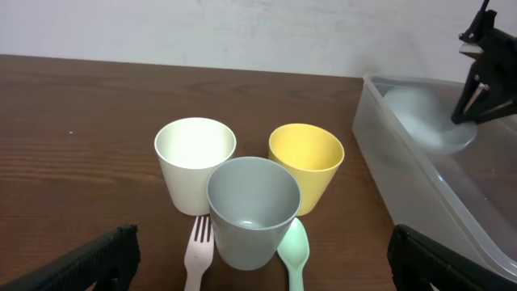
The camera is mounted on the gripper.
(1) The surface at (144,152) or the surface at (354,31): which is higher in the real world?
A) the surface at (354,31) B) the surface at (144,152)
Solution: A) the surface at (354,31)
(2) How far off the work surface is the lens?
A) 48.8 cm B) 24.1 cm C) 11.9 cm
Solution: B) 24.1 cm
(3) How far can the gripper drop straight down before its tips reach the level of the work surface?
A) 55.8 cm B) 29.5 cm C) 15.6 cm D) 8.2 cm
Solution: C) 15.6 cm
